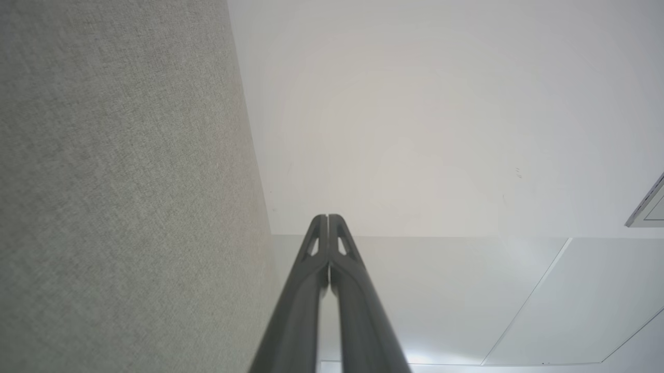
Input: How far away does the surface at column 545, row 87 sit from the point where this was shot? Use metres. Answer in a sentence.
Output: The distance from the camera to the surface at column 545, row 87 is 0.477 metres.
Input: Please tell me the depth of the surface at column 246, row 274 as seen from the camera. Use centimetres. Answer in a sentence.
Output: Along the camera's viewing axis, the surface at column 246, row 274 is 34.9 centimetres out.
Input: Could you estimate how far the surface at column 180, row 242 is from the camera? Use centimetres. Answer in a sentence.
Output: The range from the camera to the surface at column 180, row 242 is 20.2 centimetres.
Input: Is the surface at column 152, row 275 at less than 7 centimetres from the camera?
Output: No
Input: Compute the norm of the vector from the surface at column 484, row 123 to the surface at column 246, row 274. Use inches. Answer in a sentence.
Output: The segment joining the surface at column 484, row 123 and the surface at column 246, row 274 has a length of 21.3 inches.
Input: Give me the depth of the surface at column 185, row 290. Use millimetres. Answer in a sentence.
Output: From the viewpoint of this photo, the surface at column 185, row 290 is 211 millimetres away.
